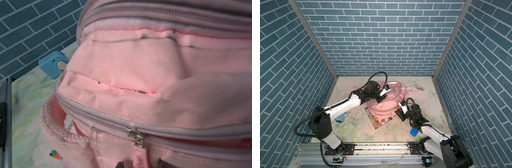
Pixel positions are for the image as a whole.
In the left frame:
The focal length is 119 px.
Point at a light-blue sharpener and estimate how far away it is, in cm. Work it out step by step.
Position in the image: (53, 64)
Opposite edges: (44, 72), (63, 53)
Size in the image = sqrt((63 - 44)**2 + (72 - 53)**2) = 27 px
Actual size ~ 8.8 cm
Distance = focal length * actual size / size in the image = 119 * 8.8 / 27 = 38.8 cm
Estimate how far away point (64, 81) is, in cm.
11.5
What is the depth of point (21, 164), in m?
0.253
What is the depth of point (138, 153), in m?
0.087
